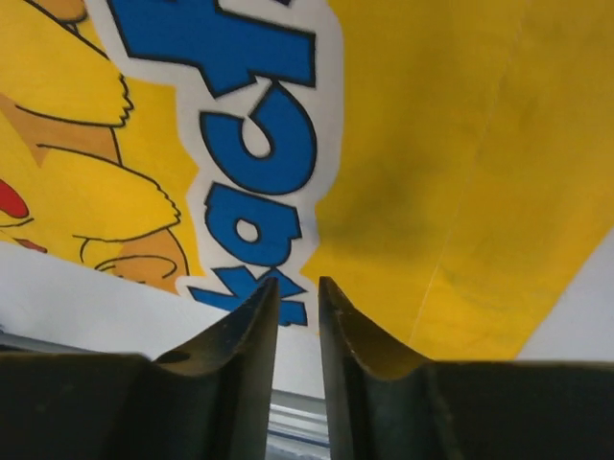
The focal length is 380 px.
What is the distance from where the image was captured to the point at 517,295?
0.478 feet

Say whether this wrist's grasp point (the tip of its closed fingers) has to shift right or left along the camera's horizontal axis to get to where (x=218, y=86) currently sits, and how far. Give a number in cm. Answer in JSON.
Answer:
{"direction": "left", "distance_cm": 2.5}

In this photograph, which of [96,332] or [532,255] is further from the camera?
[96,332]

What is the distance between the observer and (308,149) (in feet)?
0.422

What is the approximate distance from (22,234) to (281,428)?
0.271 metres

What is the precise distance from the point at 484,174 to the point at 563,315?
75 mm

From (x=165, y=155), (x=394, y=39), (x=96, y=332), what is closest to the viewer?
(x=394, y=39)

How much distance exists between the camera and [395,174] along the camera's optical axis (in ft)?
0.409

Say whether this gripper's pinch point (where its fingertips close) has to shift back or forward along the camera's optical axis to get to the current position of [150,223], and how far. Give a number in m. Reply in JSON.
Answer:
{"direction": "forward", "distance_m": 0.039}

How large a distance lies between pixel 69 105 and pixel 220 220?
0.075 meters

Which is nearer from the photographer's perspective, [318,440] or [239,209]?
[239,209]

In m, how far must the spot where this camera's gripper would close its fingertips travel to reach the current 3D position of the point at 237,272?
0.056

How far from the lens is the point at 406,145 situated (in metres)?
0.116

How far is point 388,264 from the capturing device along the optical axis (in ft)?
0.510

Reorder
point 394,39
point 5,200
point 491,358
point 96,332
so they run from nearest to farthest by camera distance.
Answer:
point 394,39 < point 491,358 < point 5,200 < point 96,332

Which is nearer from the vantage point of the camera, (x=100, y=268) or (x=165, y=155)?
(x=165, y=155)

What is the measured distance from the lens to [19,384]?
0.105 ft

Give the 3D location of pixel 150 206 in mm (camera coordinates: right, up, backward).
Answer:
(-74, 13, -178)

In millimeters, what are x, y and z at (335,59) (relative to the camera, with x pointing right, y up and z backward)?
(8, 49, -105)

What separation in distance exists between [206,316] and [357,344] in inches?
6.97

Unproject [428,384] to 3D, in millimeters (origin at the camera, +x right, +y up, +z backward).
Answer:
(12, -14, -35)

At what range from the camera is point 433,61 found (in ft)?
0.319

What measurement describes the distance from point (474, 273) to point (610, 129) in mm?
66

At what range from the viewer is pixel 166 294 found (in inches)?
9.30

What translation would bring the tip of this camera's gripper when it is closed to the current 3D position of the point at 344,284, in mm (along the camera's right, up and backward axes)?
(21, -3, -24)

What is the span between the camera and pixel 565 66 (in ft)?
0.293

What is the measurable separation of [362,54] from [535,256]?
9.1 centimetres
